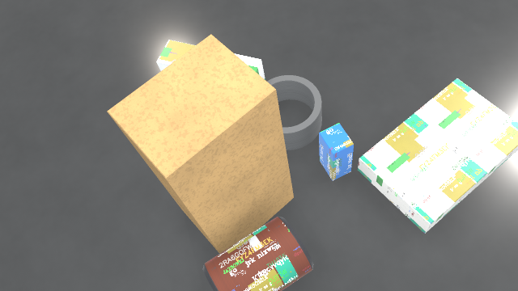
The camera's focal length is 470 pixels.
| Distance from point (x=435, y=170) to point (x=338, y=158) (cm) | 12.1 cm |
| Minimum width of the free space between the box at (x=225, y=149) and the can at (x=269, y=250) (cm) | 0.5 cm |
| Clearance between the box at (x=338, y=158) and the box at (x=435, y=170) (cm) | 0.9 cm |
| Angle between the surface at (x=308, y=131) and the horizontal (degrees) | 89 deg |
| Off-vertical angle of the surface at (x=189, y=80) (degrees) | 90 deg |
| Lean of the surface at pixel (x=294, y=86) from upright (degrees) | 0 deg |
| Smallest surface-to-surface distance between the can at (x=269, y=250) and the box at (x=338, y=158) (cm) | 9.1 cm |
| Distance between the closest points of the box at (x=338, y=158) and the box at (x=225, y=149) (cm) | 5.6 cm |
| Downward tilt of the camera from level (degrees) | 61 deg |
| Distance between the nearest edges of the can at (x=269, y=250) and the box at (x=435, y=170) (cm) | 12.6 cm |
